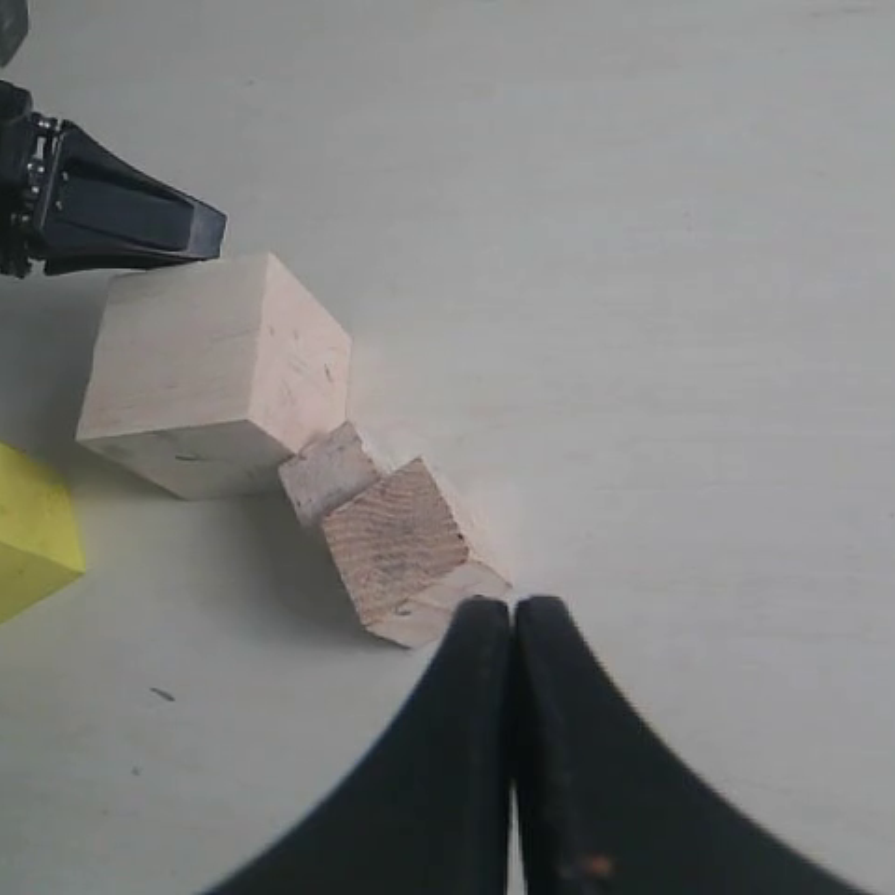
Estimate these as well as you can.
<question>Compute the distance along the gripper's forward axis from the finger tips to the pale wooden cube at (219, 377). Tell me briefly.</question>
<answer>Approx. 9.9in.</answer>
<question>Does the extended centerline of the gripper come within 2in of the pale wooden cube at (219, 377)? Write 1 for yes and 0 for no.</question>
<answer>0</answer>
